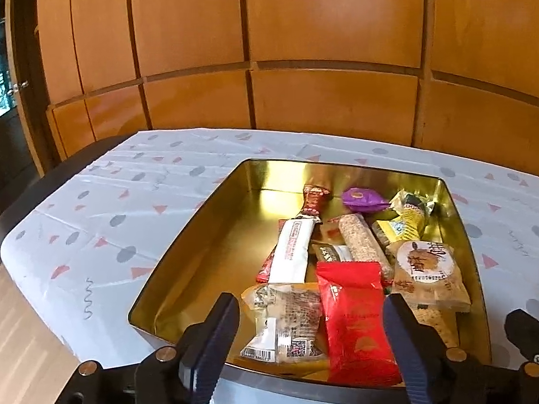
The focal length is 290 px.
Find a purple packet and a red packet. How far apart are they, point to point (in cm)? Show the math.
Purple packet: pixel (358, 200), depth ≈ 33.7 cm
Red packet: pixel (361, 358), depth ≈ 18.8 cm
Offset across the image ≈ 12.7 cm
Depth offset = 33.7 − 18.8 = 14.9 cm
Total distance = √(offset across the image² + depth offset²) = √(12.7² + 14.9²) = 19.6 cm
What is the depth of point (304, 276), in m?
0.27
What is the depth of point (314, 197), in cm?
36.5
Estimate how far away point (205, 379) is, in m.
0.07
